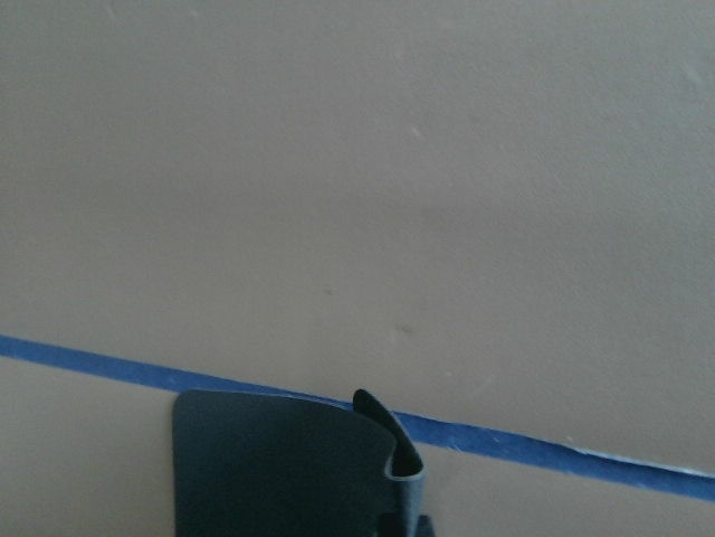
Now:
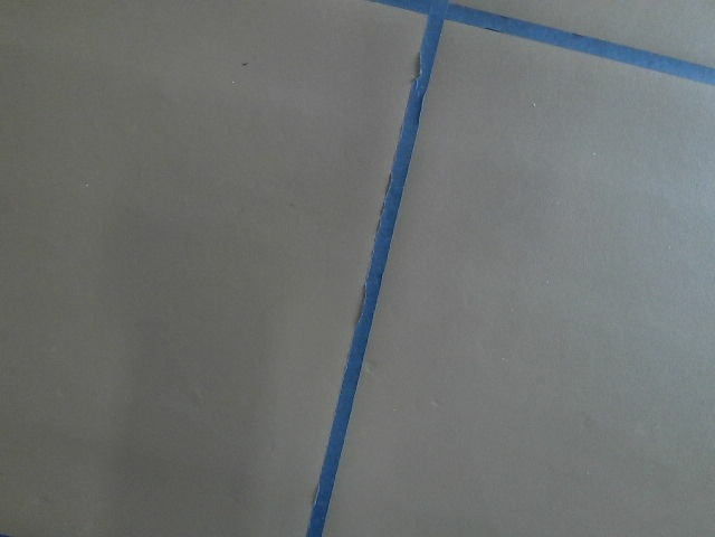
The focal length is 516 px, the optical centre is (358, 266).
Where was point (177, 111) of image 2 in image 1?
out of view
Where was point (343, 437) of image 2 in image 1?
out of view
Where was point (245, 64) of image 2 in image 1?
out of view
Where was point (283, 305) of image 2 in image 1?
out of view
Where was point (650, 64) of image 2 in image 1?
out of view
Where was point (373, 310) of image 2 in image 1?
out of view
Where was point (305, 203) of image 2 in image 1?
out of view
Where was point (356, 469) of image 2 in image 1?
out of view
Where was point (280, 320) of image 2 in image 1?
out of view
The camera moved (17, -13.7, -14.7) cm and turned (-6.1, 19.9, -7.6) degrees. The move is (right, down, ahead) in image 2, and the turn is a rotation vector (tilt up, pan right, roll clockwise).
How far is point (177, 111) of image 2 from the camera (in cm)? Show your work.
In image 1: out of view, so can't triangulate
Depth by eye ≈ 32.3 cm
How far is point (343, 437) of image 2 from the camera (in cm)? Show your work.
In image 1: out of view, so can't triangulate
Depth by eye ≈ 34.1 cm
